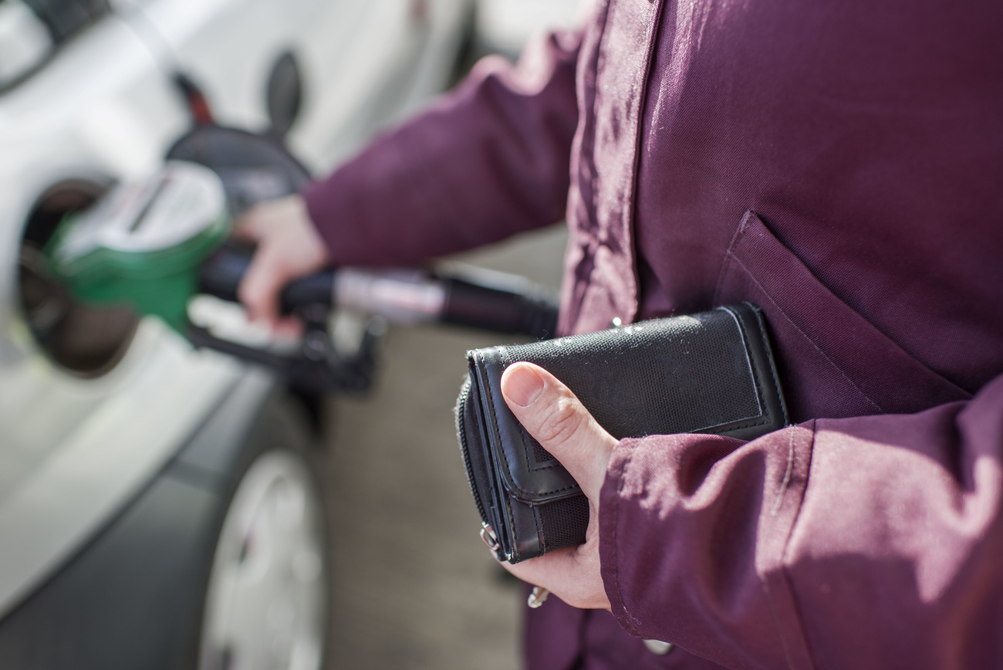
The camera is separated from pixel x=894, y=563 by 29.4 centimeters.
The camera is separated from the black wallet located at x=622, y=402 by 36.4 centimeters.
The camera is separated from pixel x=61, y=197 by 52.1 centimeters.
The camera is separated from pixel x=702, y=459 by 34.2 centimeters.
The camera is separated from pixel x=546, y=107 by 49.8 centimeters.
